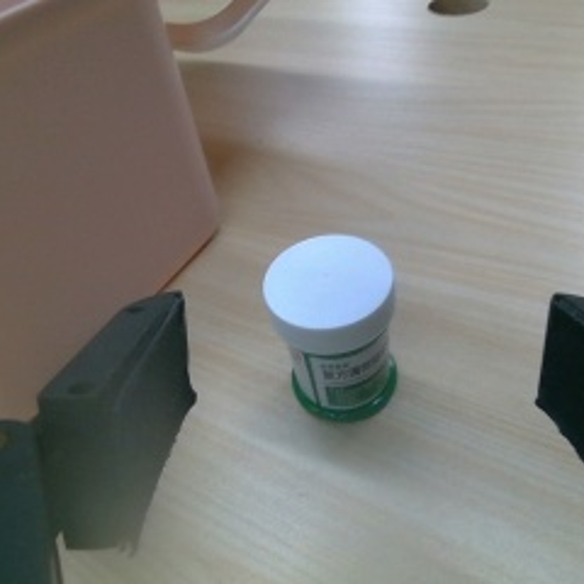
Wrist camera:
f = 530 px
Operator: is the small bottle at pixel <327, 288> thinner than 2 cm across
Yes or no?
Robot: no
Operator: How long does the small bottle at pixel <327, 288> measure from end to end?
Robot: 6 cm
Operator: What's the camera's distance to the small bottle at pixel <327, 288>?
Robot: 16 cm
